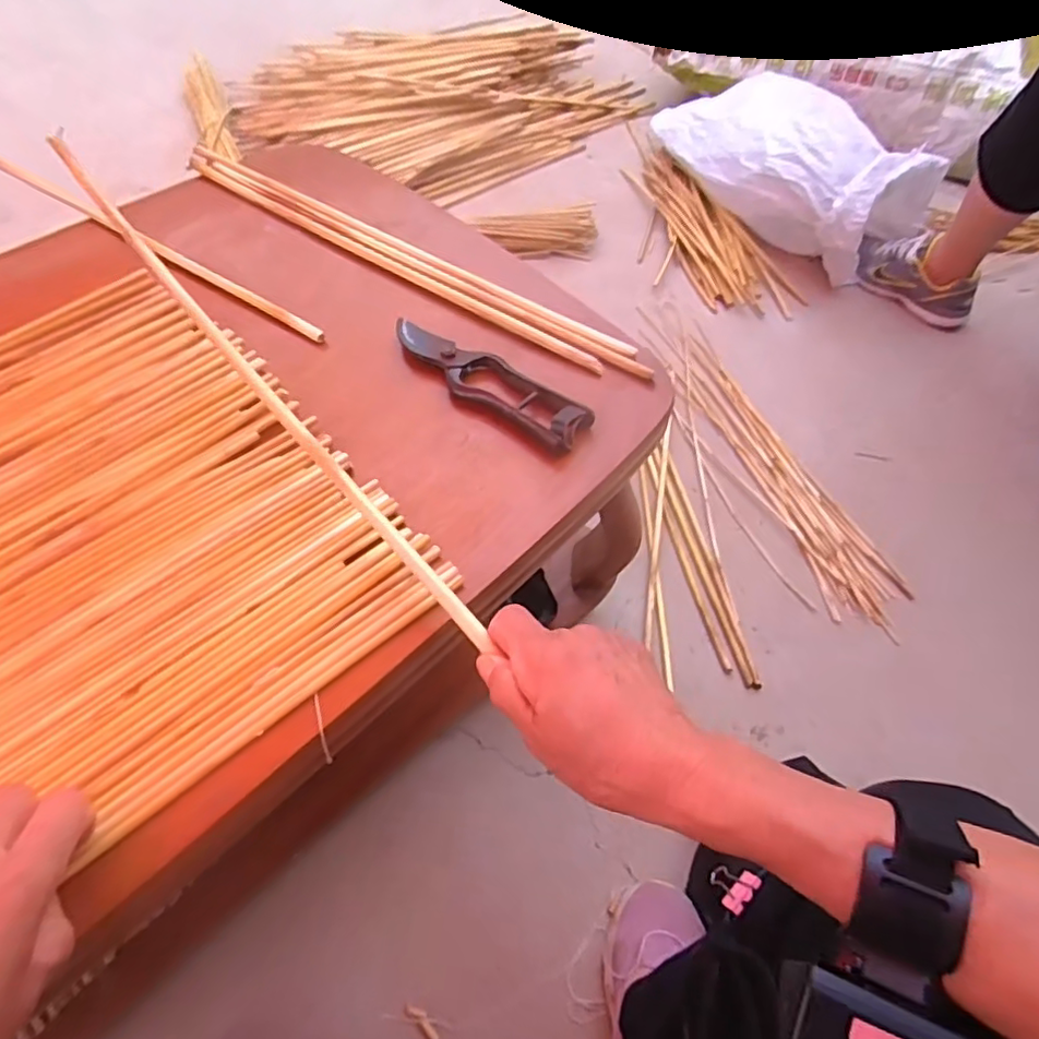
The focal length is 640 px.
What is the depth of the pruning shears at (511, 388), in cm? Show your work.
Opposite edges: (396, 323), (588, 429)
Real span across the line of sight ≈ 17.3 cm
Apparent span = √((588 − 396)² + (429 − 323)²) = 219 px
Depth = focal length × real span ÷ apparent span = 640 × 17.3 ÷ 219 = 50.6 cm
